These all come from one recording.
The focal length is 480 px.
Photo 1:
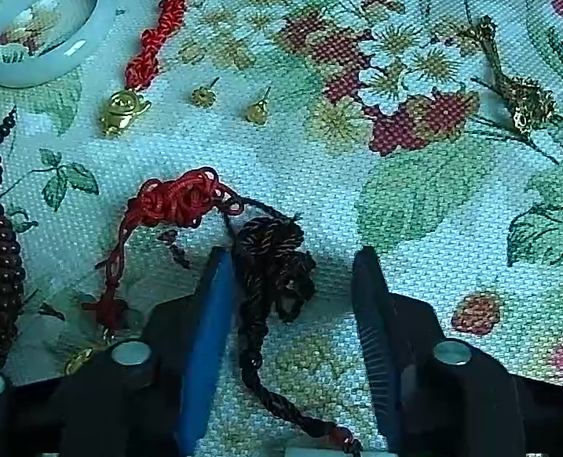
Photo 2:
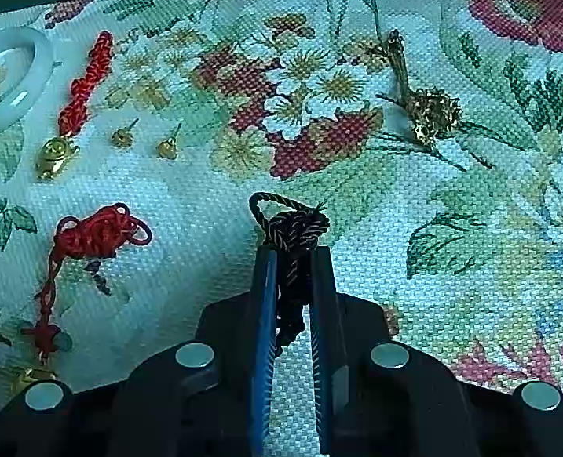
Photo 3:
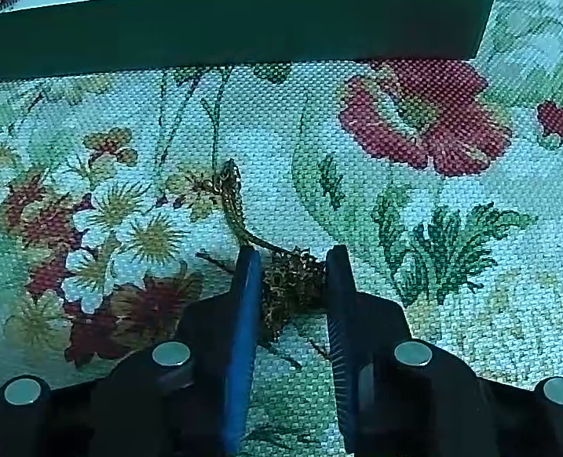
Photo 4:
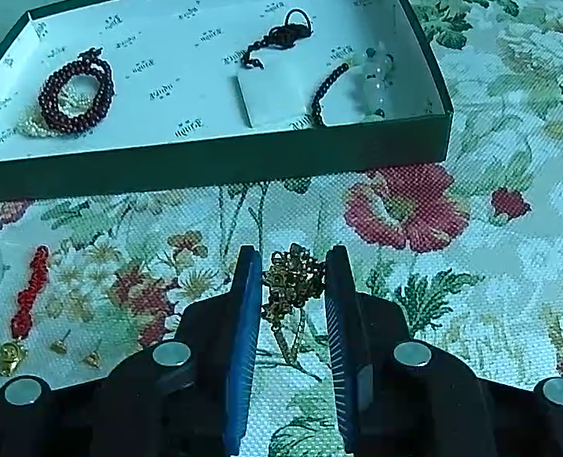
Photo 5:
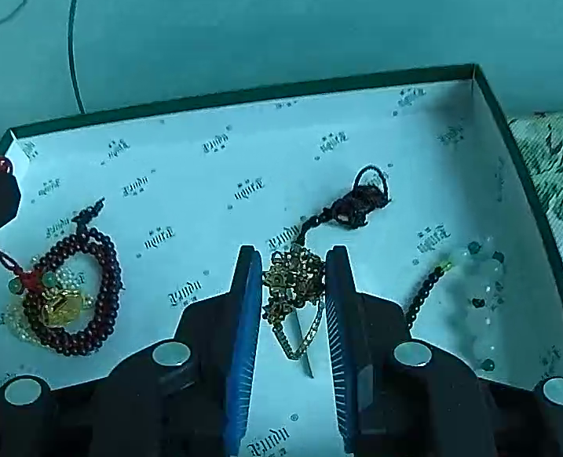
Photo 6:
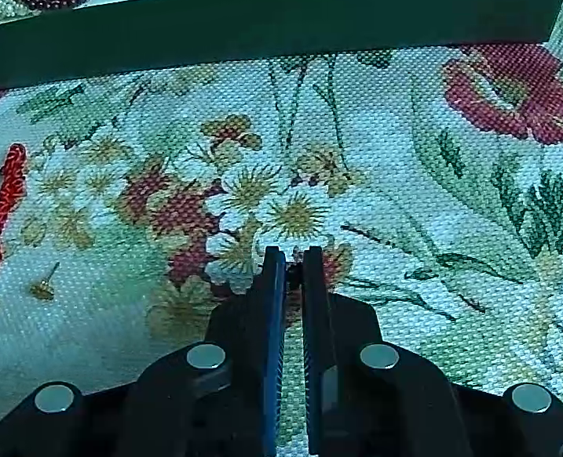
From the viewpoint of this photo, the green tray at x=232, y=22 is 0.167m away.
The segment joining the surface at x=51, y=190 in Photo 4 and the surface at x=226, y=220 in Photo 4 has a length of 0.113m.
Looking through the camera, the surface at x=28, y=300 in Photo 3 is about 0.133m away.
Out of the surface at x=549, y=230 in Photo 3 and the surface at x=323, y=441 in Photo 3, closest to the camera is the surface at x=323, y=441 in Photo 3.
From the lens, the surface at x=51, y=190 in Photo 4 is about 0.269m away.
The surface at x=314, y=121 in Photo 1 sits 0.156m from the camera.
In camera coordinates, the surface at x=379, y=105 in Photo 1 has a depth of 0.157m.
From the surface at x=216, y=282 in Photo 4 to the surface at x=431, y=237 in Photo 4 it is 0.105m.
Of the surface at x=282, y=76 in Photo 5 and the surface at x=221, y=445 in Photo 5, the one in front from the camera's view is the surface at x=221, y=445 in Photo 5.
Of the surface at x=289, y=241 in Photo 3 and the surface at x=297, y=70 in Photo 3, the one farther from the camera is the surface at x=297, y=70 in Photo 3.
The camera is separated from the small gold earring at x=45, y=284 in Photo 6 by 0.140m.
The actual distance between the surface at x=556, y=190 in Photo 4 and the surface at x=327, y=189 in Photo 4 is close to 0.126m.
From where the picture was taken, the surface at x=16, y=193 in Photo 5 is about 0.153m away.
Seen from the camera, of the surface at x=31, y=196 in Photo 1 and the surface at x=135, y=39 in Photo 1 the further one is the surface at x=135, y=39 in Photo 1.
